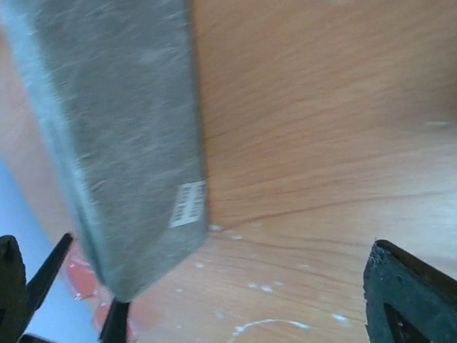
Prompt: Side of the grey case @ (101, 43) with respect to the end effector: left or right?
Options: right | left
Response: left

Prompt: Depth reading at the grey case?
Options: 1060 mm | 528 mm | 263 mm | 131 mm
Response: 131 mm

